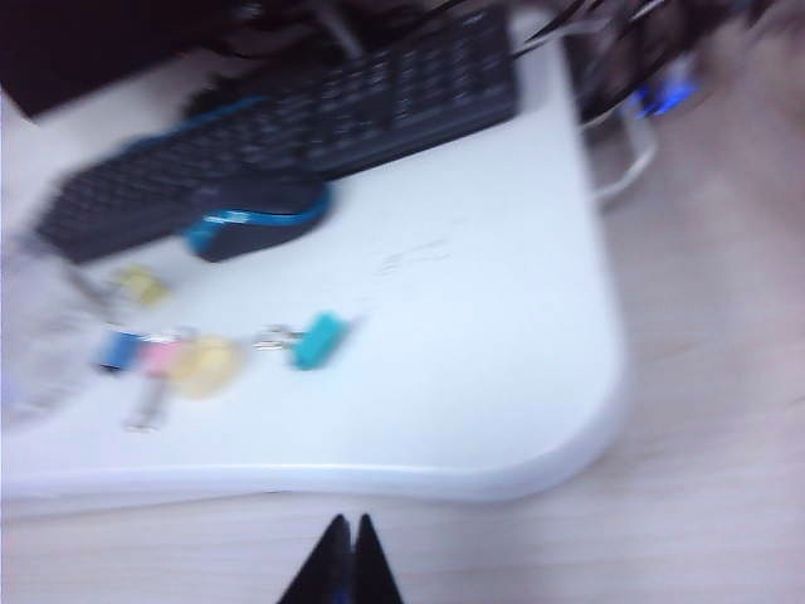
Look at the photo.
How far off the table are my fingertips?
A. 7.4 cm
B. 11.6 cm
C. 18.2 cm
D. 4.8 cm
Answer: A
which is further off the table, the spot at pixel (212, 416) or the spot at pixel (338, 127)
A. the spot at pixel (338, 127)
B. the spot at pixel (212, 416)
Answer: A
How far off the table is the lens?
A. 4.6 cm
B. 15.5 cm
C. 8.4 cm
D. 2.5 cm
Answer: B
